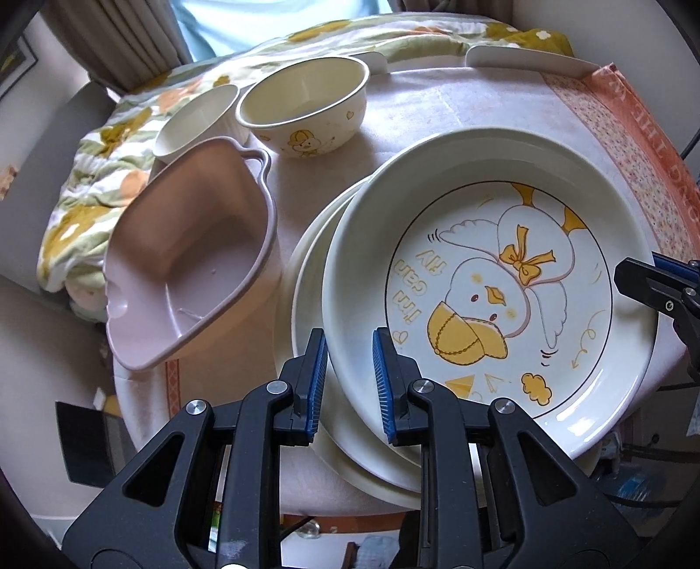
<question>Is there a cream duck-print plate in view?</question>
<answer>Yes.</answer>
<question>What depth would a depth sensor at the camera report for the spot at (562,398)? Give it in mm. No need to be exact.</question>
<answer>Approximately 86 mm.</answer>
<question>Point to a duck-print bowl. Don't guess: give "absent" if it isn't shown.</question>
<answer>(306,104)</answer>
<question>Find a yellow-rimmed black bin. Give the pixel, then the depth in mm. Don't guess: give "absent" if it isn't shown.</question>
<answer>absent</answer>
